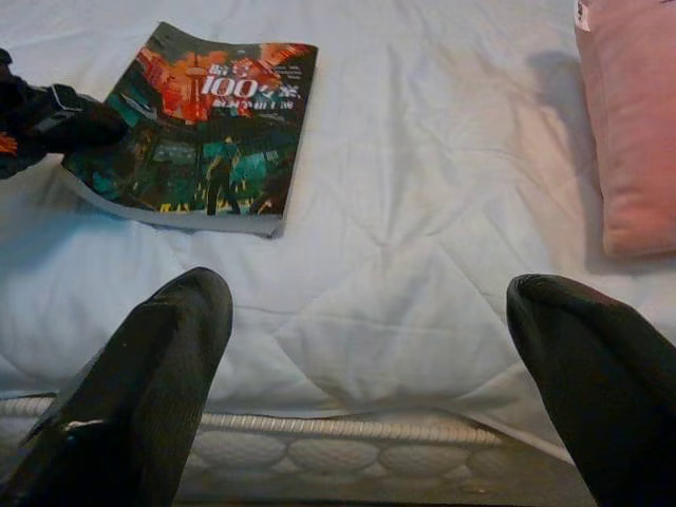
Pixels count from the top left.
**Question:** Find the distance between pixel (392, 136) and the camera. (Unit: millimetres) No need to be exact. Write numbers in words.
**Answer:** Three hundred fifty-two millimetres

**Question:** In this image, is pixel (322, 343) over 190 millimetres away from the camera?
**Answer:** Yep

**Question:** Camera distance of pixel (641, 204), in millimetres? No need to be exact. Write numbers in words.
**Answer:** Two hundred seventy-seven millimetres

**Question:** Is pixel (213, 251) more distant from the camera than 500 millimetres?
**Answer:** Nope

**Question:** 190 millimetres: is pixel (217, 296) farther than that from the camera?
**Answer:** Nope

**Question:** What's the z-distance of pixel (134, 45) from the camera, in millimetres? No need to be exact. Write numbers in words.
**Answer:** Four hundred millimetres

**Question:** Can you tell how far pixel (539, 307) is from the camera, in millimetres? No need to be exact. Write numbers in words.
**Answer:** Eighty-eight millimetres

